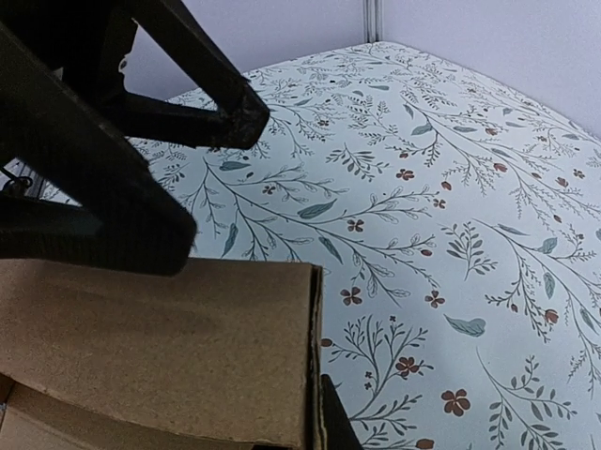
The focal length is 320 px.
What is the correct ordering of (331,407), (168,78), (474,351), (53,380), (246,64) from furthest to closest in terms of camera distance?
(246,64)
(168,78)
(474,351)
(331,407)
(53,380)

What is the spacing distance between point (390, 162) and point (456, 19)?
395 mm

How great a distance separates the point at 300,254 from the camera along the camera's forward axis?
0.753 feet

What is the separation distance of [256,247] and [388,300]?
0.339 ft

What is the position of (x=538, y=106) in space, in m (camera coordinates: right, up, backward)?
(0.358, 0.176, -0.370)

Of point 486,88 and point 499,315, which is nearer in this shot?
point 499,315

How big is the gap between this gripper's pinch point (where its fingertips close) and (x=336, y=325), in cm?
9.7

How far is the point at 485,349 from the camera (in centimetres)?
16.1

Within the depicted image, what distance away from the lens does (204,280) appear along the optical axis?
3.07 inches

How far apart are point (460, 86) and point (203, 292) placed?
0.49 meters

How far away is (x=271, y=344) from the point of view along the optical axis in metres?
0.06

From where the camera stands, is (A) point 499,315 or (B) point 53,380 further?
(A) point 499,315

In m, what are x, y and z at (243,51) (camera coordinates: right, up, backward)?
(-0.113, 0.334, -0.553)

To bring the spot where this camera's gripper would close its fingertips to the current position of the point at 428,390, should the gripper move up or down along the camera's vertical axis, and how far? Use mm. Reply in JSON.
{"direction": "down", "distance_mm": 40}

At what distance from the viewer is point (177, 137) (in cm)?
9.4

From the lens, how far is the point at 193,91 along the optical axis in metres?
0.50

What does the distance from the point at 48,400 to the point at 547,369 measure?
233mm

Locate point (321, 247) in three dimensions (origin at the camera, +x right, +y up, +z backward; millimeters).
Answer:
(14, -18, -233)

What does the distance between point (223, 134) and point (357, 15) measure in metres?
0.70

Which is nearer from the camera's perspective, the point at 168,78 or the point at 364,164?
the point at 364,164

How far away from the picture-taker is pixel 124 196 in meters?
0.04

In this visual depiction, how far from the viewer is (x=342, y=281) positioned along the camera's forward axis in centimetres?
21.0

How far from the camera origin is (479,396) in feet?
0.47

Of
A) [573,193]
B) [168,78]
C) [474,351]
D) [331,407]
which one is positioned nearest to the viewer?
[331,407]

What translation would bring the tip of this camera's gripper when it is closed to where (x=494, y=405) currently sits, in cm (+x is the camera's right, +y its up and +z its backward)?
(10.6, -4.9, -4.3)

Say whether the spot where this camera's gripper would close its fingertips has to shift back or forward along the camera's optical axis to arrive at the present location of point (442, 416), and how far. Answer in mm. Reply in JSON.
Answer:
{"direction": "forward", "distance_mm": 46}

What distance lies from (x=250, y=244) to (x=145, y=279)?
6.48 inches
